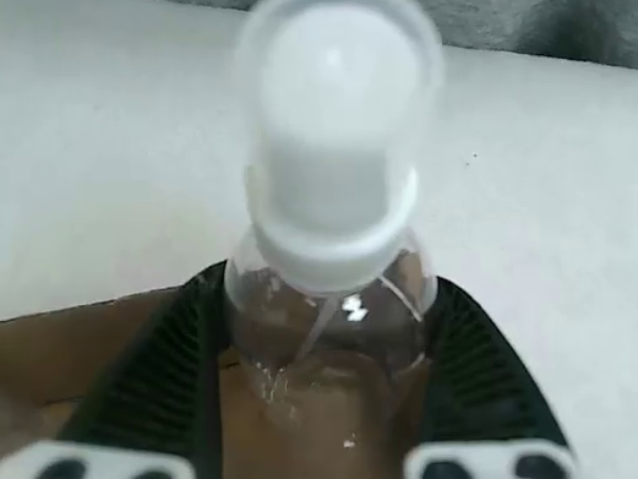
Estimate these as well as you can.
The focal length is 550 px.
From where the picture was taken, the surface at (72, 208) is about 9.1 in away.
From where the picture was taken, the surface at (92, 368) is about 6.9 in away.
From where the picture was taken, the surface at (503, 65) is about 10.7 in away.
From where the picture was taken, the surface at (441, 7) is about 10.3 in away.
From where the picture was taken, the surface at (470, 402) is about 3.7 in away.
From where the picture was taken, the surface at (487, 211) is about 8.8 in away.
